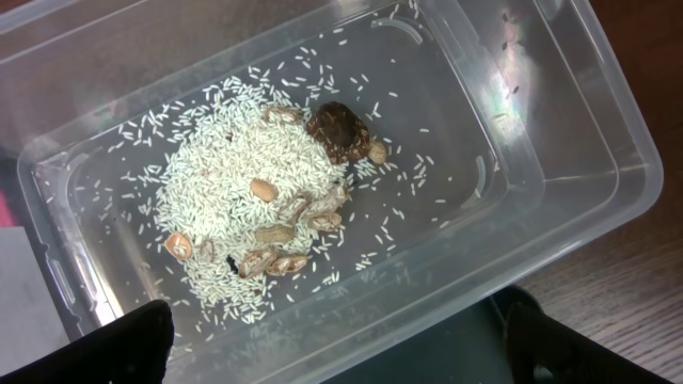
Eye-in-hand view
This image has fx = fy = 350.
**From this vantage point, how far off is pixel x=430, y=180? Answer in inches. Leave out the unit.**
9.5

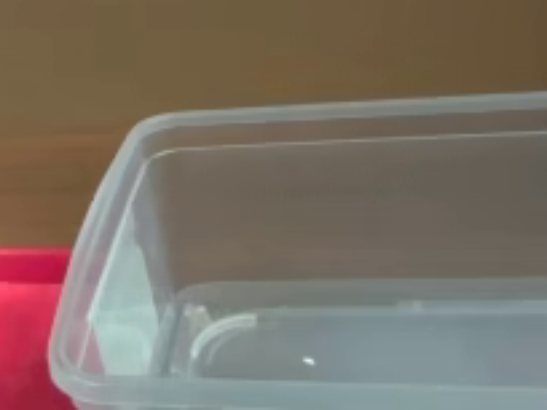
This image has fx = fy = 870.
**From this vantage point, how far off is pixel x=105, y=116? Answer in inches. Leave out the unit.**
24.5

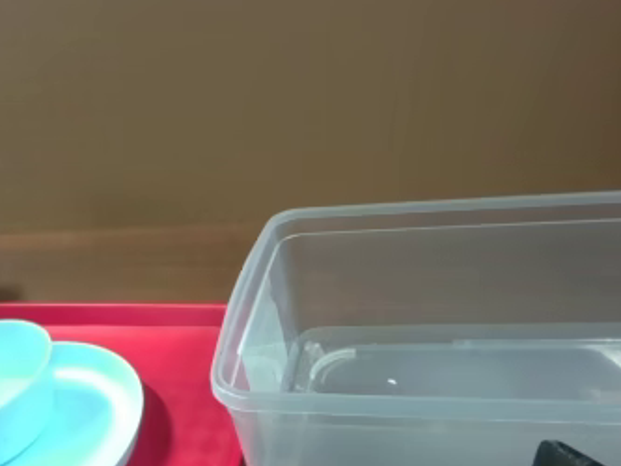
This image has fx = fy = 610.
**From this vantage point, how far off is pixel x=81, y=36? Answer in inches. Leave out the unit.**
22.4

